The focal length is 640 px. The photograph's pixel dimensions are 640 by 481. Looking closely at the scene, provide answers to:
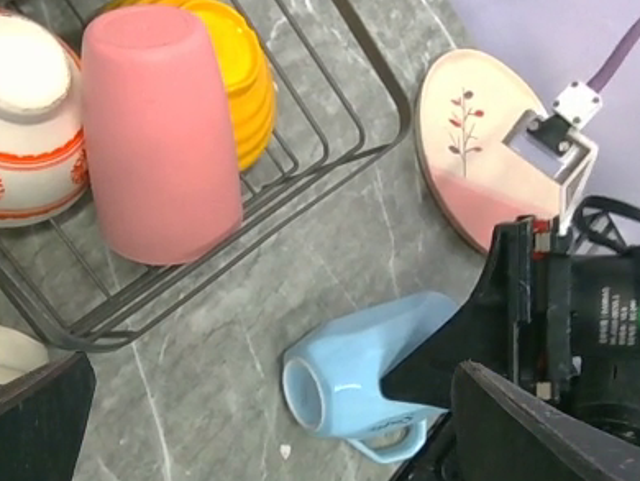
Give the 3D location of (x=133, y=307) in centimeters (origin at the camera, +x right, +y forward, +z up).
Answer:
(-10.7, 36.3, -3.9)

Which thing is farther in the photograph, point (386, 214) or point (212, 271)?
point (386, 214)

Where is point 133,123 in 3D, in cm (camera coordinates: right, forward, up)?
(-8.1, 27.9, 5.0)

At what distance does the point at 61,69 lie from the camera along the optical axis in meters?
0.298

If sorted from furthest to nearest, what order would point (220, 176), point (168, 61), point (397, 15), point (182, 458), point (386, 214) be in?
point (397, 15) > point (386, 214) > point (182, 458) > point (220, 176) > point (168, 61)

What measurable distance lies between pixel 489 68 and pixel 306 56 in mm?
217

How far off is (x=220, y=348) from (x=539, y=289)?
0.635 ft

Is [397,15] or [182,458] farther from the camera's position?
[397,15]

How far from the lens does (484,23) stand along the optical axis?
0.693 meters

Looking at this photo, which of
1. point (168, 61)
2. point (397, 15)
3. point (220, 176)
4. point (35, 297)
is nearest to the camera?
point (168, 61)

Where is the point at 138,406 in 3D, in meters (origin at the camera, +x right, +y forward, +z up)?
(-0.105, 0.359, -0.095)

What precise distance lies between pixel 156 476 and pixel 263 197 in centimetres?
20.0

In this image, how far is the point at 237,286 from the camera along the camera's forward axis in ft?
1.381

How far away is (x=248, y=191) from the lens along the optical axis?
0.448 meters

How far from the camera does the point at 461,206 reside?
56.5cm

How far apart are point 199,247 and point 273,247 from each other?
0.127m

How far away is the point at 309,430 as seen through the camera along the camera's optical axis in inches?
16.59

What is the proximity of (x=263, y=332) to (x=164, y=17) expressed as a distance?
0.211 m

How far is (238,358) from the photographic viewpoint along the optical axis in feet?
1.333

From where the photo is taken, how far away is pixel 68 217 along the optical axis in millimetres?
366

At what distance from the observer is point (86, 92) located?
28.5 centimetres

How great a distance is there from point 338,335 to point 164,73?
7.41 inches

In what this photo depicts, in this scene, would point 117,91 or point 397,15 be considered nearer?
point 117,91
